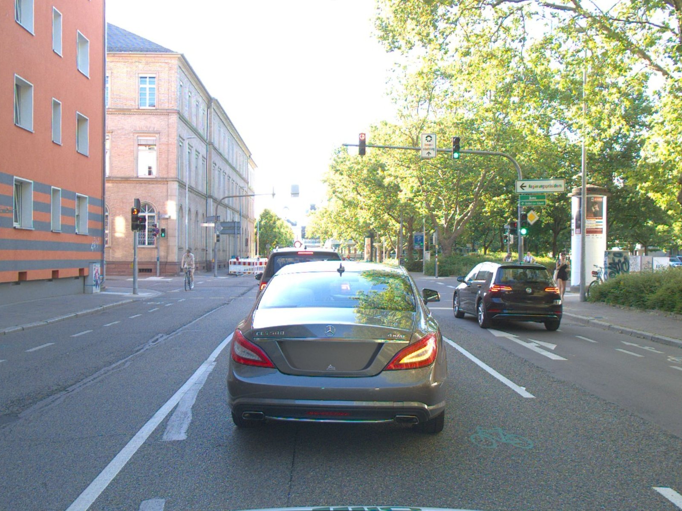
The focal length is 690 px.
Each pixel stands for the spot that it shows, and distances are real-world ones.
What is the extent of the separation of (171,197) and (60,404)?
124ft

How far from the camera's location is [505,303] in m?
14.4

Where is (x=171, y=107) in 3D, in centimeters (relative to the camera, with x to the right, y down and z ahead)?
(-1087, -908, 4390)

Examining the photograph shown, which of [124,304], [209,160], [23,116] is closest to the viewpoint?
[23,116]

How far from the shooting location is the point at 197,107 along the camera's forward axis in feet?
171

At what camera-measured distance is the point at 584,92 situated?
20239 mm

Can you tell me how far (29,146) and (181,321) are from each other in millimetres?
8031

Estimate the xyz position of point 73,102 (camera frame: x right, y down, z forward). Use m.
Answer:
(-9.24, -5.03, 23.60)

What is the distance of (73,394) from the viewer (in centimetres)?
769

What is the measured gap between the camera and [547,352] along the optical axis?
11383 mm

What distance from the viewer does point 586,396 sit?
7741 mm

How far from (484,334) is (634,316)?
5.84 m

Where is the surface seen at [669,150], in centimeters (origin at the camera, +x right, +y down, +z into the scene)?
(871, -264, 1836)

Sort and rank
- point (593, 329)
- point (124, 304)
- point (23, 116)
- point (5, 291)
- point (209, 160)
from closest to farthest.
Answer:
point (593, 329)
point (5, 291)
point (23, 116)
point (124, 304)
point (209, 160)

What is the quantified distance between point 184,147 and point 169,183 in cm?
385

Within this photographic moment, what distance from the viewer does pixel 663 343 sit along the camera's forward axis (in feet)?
43.7

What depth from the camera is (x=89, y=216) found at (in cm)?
2533

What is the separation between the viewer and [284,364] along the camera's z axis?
5.11m

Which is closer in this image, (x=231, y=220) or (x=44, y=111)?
(x=44, y=111)

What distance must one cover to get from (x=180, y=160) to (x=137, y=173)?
2.87m

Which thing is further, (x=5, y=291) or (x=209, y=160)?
(x=209, y=160)

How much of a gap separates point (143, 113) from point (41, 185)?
24241mm

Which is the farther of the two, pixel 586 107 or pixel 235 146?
pixel 235 146
